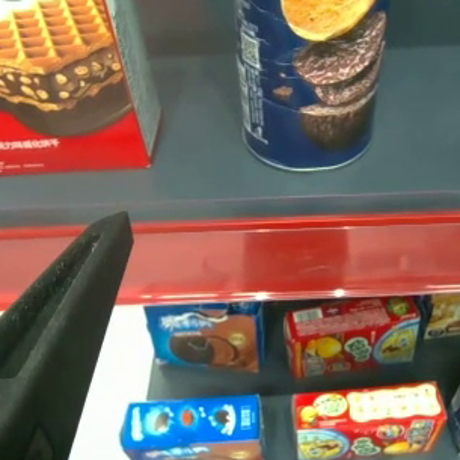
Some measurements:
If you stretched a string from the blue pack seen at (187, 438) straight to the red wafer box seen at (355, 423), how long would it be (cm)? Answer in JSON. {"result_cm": 16}
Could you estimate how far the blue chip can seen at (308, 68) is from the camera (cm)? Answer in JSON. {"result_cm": 20}
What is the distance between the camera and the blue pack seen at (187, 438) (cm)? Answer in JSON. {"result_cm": 46}
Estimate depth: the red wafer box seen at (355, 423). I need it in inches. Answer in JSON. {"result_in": 19}
